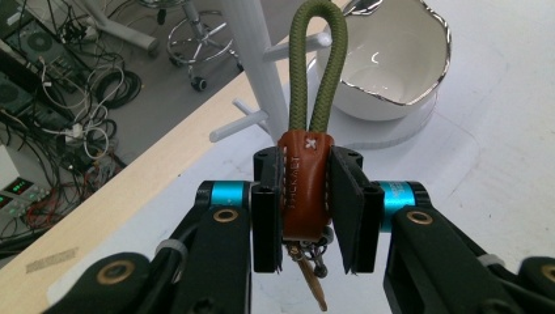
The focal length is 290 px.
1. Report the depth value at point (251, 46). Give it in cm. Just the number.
15.1
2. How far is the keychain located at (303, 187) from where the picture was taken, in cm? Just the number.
9.2
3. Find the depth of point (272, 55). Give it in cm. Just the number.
15.4
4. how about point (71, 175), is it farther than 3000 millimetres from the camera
no
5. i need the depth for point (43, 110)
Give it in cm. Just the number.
120.1
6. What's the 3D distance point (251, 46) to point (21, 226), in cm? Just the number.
143.5
